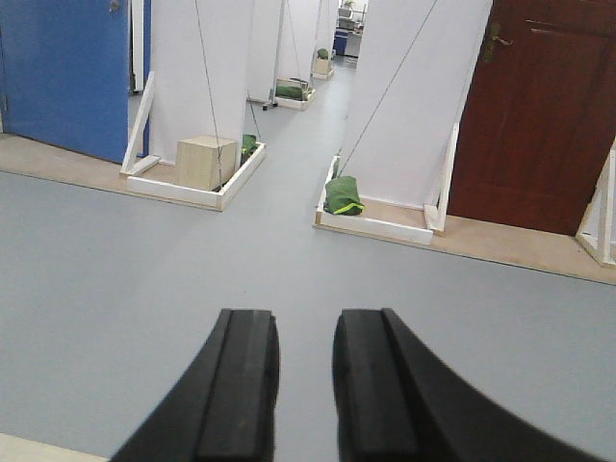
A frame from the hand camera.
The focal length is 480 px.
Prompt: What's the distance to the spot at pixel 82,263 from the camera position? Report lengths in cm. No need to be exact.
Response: About 191 cm.

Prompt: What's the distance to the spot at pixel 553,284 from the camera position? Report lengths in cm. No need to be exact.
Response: About 231 cm.

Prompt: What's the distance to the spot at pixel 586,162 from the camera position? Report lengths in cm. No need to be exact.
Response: About 272 cm.

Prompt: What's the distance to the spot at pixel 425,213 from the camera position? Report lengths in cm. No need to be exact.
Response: About 288 cm.

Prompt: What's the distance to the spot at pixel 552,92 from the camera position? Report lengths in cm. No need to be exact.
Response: About 261 cm.

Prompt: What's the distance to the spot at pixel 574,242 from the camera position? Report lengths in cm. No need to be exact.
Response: About 282 cm.

